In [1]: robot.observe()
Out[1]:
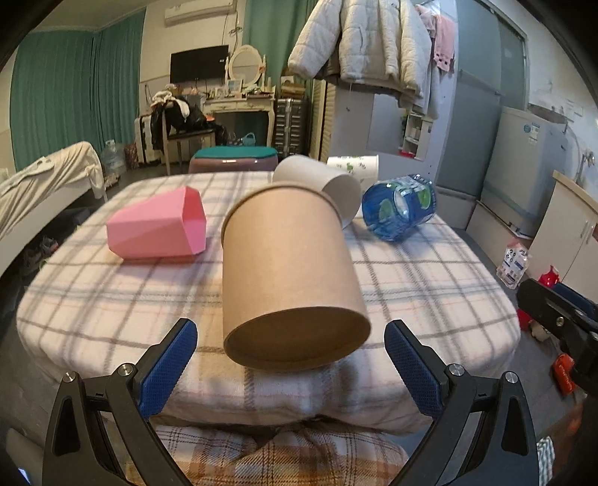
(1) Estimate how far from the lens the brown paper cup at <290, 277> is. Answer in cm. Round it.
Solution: 9 cm
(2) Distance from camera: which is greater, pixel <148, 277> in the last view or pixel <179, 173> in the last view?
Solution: pixel <179, 173> in the last view
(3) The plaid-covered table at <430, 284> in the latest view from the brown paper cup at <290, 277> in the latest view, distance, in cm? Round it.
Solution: 17 cm
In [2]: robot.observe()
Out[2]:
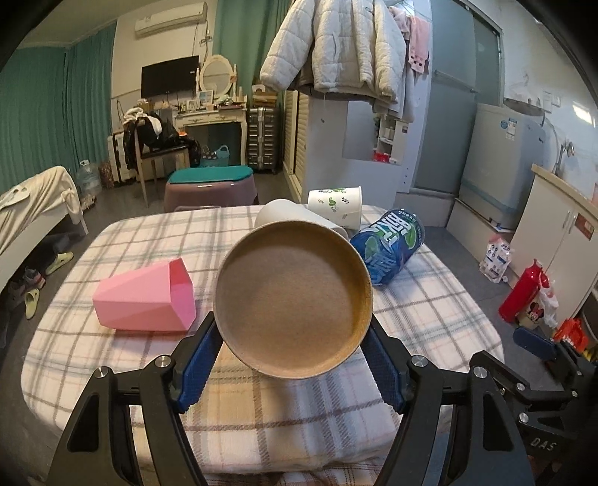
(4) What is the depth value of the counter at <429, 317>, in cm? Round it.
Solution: 22 cm
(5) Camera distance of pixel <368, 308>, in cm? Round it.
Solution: 10 cm
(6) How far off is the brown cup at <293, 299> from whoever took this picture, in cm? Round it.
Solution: 11 cm
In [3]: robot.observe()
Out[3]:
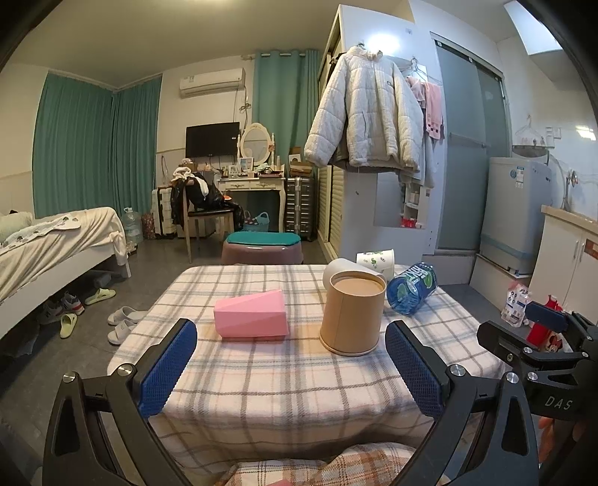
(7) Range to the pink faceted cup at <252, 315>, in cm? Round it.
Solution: 28 cm
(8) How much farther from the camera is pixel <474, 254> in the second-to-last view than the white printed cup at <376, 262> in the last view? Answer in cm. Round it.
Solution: 79 cm
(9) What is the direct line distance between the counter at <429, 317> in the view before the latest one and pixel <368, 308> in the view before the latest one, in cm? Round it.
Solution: 17 cm
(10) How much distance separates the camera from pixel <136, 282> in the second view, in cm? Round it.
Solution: 16 cm
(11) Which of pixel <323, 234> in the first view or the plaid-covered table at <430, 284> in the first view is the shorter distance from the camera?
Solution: pixel <323, 234> in the first view
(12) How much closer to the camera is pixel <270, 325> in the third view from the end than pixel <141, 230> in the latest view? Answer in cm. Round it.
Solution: 244 cm
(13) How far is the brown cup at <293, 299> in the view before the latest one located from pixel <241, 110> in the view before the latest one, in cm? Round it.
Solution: 231 cm
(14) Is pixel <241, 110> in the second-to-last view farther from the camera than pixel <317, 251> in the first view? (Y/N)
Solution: Y
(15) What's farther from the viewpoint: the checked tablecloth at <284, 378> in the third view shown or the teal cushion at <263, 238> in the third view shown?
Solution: the teal cushion
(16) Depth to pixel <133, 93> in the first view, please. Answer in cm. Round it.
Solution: 195 cm
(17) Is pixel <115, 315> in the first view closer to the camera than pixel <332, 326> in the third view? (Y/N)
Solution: Y
